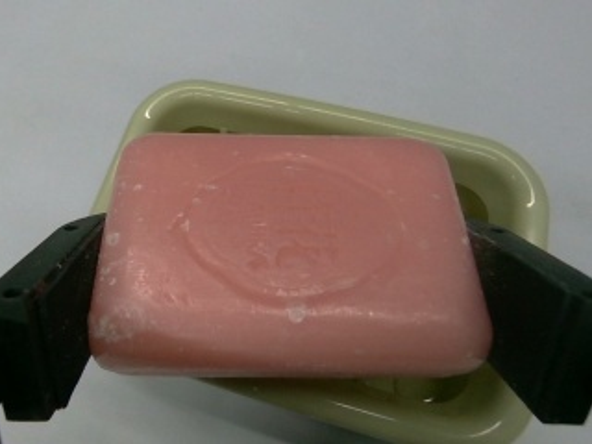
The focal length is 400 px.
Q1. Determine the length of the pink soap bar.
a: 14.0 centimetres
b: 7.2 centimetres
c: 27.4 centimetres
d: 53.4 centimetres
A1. b: 7.2 centimetres

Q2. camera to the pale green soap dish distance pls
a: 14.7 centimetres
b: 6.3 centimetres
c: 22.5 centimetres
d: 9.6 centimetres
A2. d: 9.6 centimetres

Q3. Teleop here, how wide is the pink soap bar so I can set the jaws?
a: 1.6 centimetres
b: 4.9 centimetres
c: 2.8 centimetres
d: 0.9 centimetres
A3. b: 4.9 centimetres

